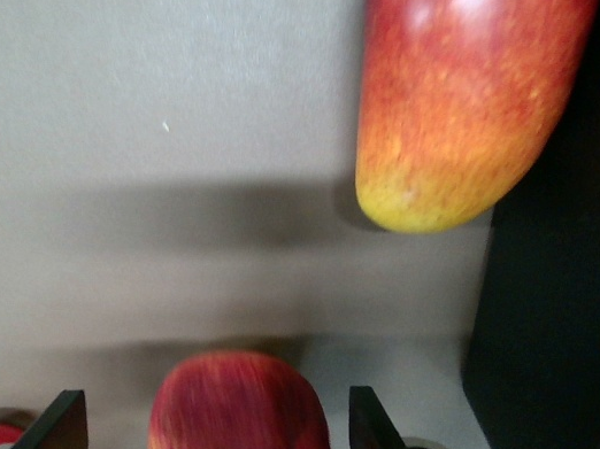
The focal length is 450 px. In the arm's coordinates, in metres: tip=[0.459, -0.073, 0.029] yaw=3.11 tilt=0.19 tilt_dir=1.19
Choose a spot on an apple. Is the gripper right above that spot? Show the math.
Apple: pixel (239, 432)
Going straight down, the gripper lands at: (220, 398)
Error right in the picture ≈ 0.010 m
Error up in the picture ≈ 0.006 m (as if seen from straight overhead; perspective puts the point's pixel below the landing spot)
Picture right, in the arm's axes = (cos(yaw), sin(yaw)) = (cos(3.11), sin(3.11)) = (-1.000, 0.032)
Picture up, in the arm's axes = (-sin(yaw), cos(yaw)) = (-0.032, -1.000)
Move = error right × picture right + error up × picture up = 0.010 × (-1.000, 0.032) + 0.006 × (-0.032, -1.000) = (-0.010, -0.006) m
Goal = tip + move = (0.459, -0.073) + (-0.010, -0.006) = (0.449, -0.079) m
Length of the move = √((-0.010)² + (-0.006)²) = 0.012 m
Lined up (within 0.02 m)? 0.012 < 0.02, so yes
